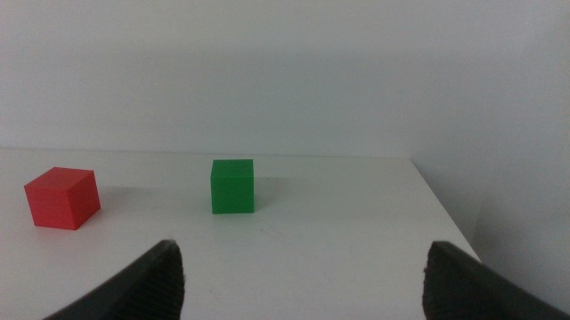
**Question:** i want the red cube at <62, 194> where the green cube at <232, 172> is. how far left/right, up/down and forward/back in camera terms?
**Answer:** 177 mm right / 22 mm up / 52 mm forward

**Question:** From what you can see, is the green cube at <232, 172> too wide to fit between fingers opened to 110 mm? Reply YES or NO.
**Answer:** NO

